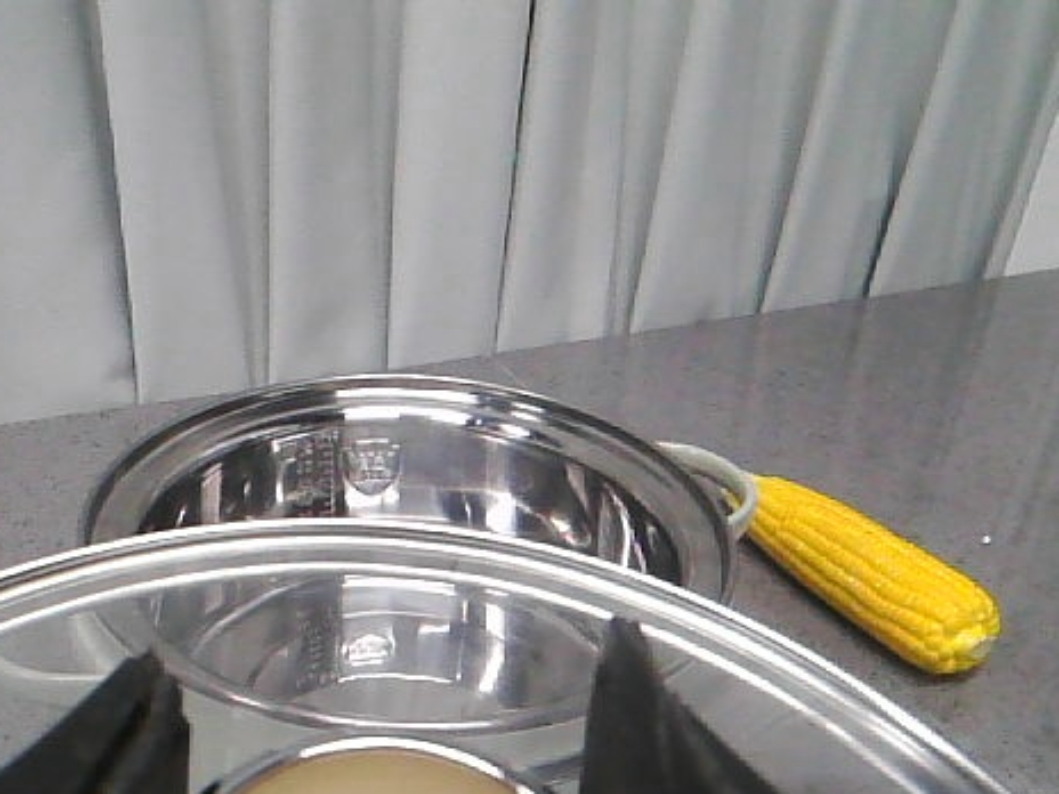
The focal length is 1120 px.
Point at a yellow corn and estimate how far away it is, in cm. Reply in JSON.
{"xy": [920, 605], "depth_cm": 53.7}
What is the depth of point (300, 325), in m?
0.804
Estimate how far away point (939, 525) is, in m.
0.679
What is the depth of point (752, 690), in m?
0.188
